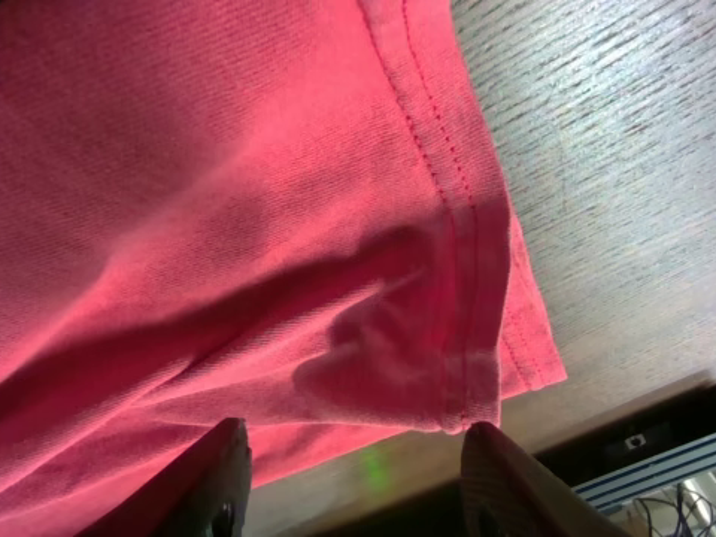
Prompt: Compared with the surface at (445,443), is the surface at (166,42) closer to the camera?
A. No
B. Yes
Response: B. Yes

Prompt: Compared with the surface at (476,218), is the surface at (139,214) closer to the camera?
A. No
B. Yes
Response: B. Yes

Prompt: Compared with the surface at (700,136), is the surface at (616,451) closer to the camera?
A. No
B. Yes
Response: A. No

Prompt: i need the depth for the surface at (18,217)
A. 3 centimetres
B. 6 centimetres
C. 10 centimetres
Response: C. 10 centimetres

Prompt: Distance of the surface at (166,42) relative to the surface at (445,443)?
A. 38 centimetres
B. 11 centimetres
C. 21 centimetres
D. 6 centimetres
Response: C. 21 centimetres

